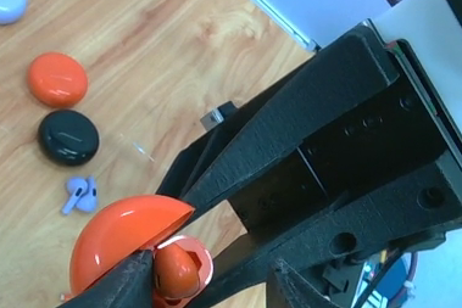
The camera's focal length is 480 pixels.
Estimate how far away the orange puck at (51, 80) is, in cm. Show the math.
Physical size ≈ 4.7 cm
Edges: (28, 80), (87, 80)
Size in pixels = 87 - 28 = 59 px
Distance from the camera = focal length * physical size / size in pixels = 480 * 4.7 / 59 = 38.2 cm
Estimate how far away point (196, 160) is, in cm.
21.0
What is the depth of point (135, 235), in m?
0.148
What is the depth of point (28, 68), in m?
0.393
